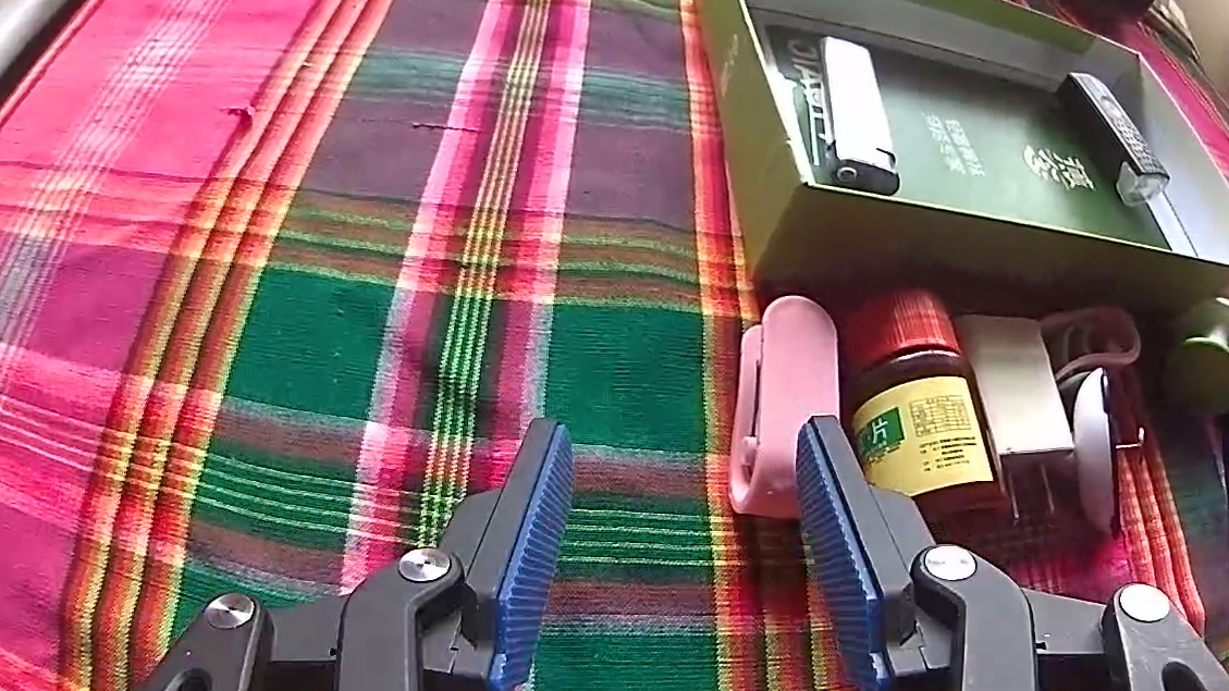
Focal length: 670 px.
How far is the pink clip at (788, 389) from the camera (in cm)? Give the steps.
Real size ≈ 4.9 cm
Edge pixels: (776, 519), (797, 296)
Size in the image = √((797 − 776)² + (519 − 296)²) = 224 px
Distance = focal length × real size ÷ size in the image = 670 × 4.9 ÷ 224 = 14.7 cm
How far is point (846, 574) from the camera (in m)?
0.081
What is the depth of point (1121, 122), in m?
0.252
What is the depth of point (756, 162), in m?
0.176
